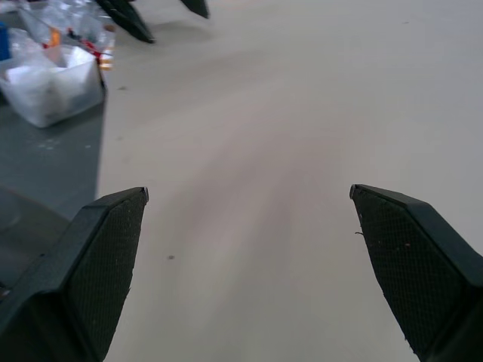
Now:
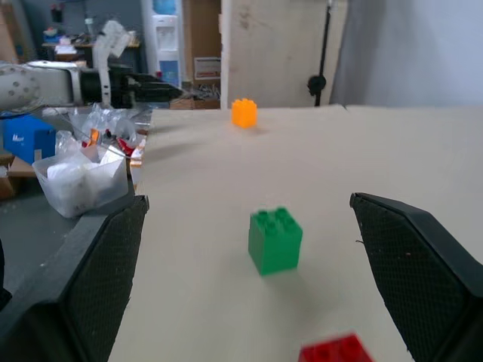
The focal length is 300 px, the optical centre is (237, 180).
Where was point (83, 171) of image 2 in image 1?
[49, 75]
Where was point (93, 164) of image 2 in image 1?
[59, 68]
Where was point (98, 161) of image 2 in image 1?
[64, 65]
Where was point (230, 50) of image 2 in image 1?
out of view
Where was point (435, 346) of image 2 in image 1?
on the gripper
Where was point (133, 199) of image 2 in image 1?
on the gripper
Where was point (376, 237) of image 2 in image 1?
on the gripper
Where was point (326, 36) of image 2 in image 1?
out of view
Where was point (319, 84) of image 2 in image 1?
out of view
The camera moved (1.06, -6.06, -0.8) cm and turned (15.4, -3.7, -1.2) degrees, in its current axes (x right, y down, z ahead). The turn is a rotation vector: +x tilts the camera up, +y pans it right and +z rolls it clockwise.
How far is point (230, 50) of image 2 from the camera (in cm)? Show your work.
In image 1: out of view, so can't triangulate
Depth by eye ~ 101.9 cm
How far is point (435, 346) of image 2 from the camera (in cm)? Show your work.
In image 1: it moves with the camera, so can't triangulate
Depth by eye ~ 6.4 cm
